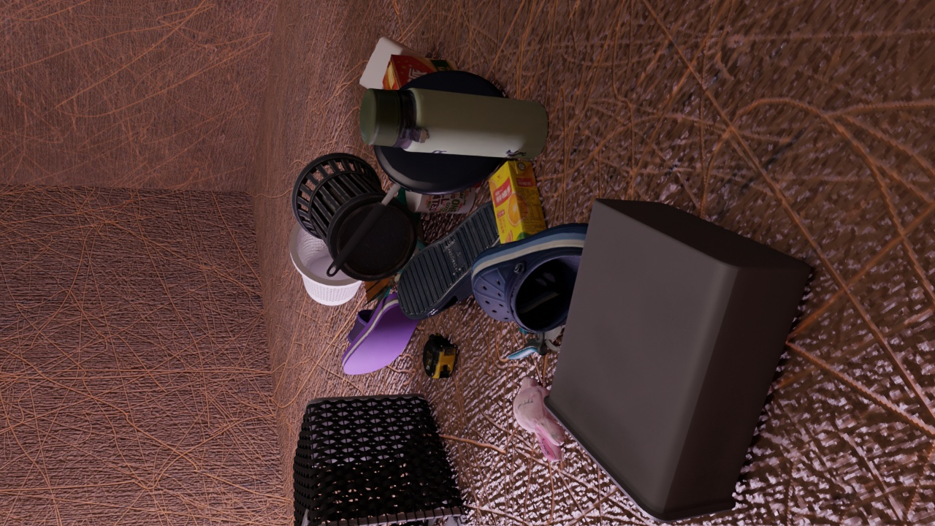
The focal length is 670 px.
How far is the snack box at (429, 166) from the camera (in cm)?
104.1
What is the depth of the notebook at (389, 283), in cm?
133.8
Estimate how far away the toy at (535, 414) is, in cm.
83.1
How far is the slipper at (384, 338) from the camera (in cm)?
132.0
